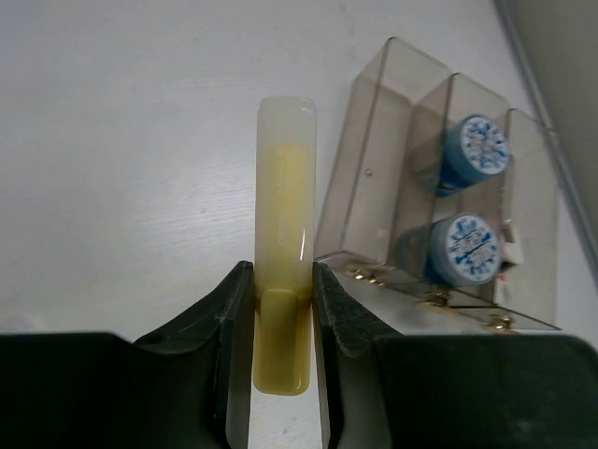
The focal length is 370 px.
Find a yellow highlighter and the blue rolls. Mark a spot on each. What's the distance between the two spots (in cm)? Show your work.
Yellow highlighter: pixel (285, 234), depth ≈ 13.8 cm
Blue rolls: pixel (476, 150), depth ≈ 34.1 cm
Gap in the image plane ≈ 18.7 cm
Depth gap = 34.1 - 13.8 = 20.3 cm
Straight-line distance = sqrt(gap in the image plane^2 + depth gap^2) = sqrt(18.7^2 + 20.3^2) = 27.6 cm
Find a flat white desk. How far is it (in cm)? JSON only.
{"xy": [121, 140], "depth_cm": 29.9}
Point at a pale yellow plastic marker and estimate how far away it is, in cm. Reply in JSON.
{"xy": [285, 178], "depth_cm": 13.9}
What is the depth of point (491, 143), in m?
0.351
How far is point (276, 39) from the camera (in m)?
0.378
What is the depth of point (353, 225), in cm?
36.0
